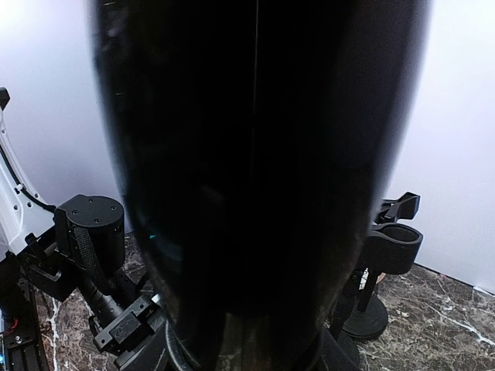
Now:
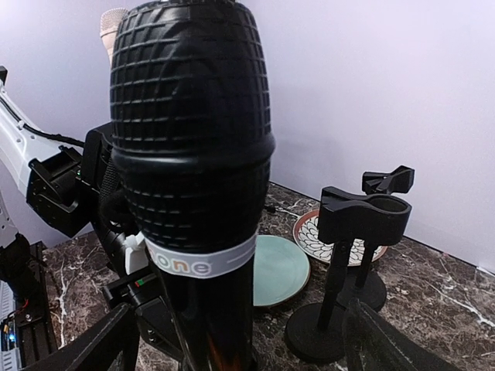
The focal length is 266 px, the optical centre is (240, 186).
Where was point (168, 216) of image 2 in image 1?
on the gripper
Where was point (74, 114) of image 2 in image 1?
[69, 126]
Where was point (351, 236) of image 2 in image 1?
[363, 265]
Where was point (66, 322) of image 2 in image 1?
[58, 346]
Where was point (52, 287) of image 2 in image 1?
[43, 307]
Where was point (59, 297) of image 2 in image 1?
[51, 319]
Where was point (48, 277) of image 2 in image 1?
[38, 296]
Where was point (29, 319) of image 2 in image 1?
[18, 341]
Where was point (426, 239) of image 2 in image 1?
[423, 261]
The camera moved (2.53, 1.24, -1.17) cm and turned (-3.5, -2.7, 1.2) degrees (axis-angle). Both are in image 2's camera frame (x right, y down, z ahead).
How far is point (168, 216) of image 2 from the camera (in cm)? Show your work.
Match in image 1: it moves with the camera, so can't triangulate
Depth by eye ~ 6.7 cm
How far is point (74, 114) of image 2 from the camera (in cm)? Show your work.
Match in image 1: (69, 126)
Lens distortion: too large to triangulate
Depth by eye ~ 57.7 cm
